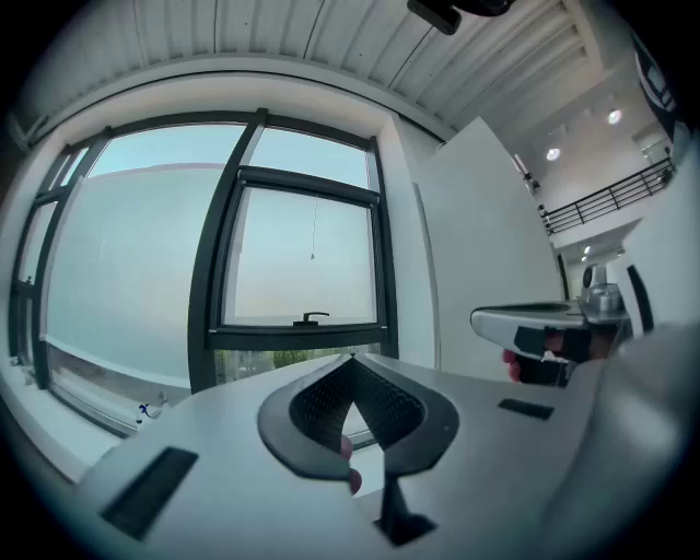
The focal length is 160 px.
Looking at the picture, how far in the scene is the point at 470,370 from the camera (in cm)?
43.3

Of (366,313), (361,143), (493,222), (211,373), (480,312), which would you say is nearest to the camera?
(480,312)

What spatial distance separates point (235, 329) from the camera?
23.18 inches

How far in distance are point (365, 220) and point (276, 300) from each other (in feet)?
2.423

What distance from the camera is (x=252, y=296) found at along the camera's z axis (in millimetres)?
705

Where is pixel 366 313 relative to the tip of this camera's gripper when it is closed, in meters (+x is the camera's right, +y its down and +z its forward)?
(0.086, 0.151, 0.809)

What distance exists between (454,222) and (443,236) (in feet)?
0.234

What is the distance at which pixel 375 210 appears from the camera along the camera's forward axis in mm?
998

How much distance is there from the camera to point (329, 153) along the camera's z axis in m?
1.081

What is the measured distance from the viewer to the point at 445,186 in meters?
0.578

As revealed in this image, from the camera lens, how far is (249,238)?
29.57 inches

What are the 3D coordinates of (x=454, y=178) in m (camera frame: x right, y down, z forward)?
(0.413, -0.392, 0.534)

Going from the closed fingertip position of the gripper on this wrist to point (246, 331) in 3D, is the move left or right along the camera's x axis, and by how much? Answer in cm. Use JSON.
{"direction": "left", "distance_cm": 44.1}

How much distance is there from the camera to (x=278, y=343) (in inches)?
25.64

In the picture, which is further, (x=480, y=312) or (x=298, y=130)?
(x=298, y=130)

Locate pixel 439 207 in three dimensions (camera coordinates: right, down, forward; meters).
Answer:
(0.374, -0.296, 0.616)

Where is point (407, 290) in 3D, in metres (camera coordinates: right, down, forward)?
(0.284, 0.065, 0.796)

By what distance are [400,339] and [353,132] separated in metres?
1.594

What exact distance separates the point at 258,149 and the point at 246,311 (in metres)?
1.051

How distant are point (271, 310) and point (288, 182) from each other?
0.670 metres

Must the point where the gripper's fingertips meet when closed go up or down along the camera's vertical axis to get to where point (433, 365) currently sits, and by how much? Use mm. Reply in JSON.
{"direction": "down", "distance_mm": 307}

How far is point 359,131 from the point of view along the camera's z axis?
111.8 centimetres

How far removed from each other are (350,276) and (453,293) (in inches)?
21.30

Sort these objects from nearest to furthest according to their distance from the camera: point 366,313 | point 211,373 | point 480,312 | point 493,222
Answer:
point 480,312 → point 493,222 → point 211,373 → point 366,313

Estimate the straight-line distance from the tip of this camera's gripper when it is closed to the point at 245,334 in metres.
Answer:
0.693

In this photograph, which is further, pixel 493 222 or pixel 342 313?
pixel 342 313

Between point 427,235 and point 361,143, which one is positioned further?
point 361,143
